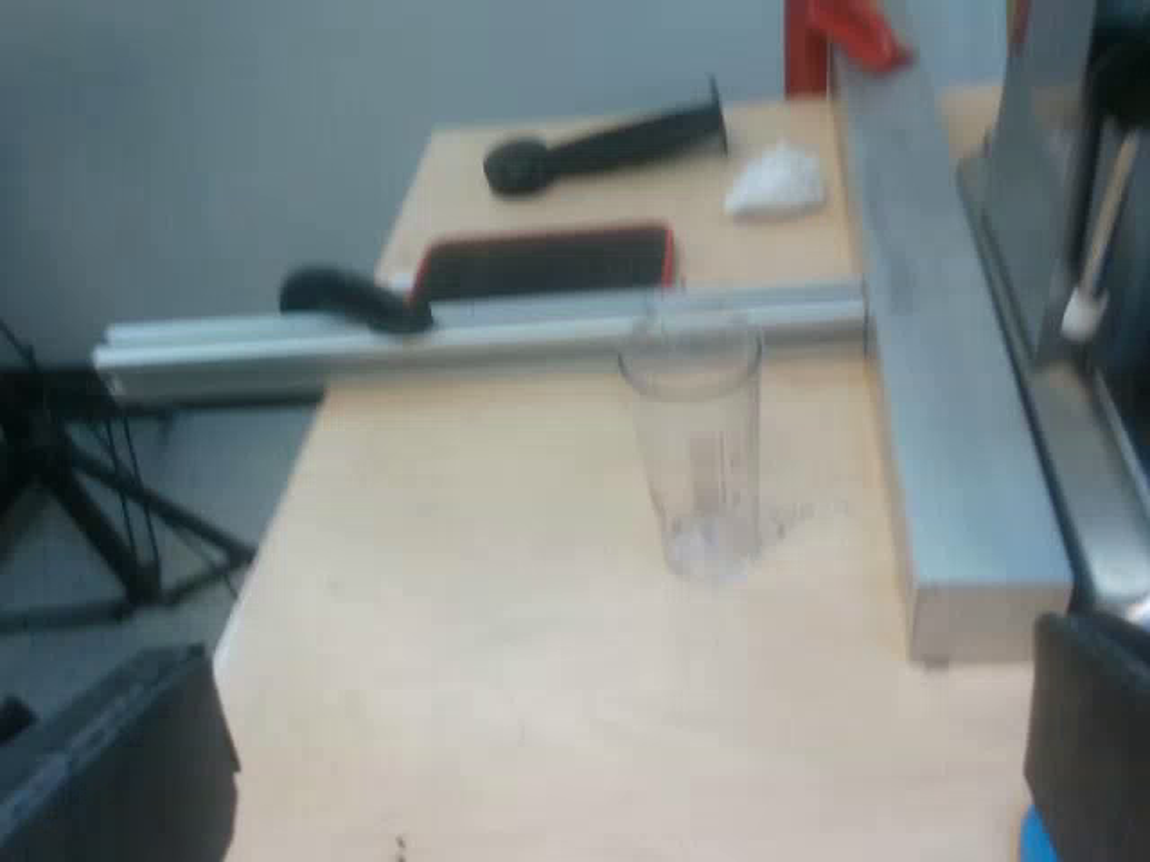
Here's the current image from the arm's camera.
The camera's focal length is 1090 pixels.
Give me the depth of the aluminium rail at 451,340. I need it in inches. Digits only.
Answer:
22
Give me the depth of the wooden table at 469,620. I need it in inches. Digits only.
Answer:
18
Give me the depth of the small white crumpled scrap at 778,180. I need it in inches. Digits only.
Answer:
25
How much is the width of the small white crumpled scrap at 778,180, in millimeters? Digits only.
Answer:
51
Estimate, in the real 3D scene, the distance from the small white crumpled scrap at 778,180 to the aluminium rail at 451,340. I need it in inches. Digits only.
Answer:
9
